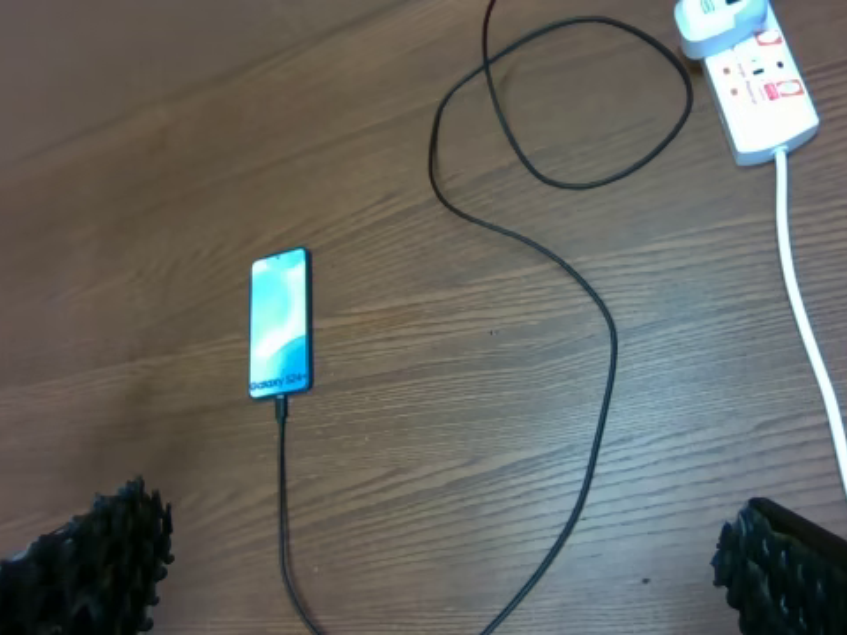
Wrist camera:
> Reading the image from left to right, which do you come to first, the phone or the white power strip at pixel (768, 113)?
the phone
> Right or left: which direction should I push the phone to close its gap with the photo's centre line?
right
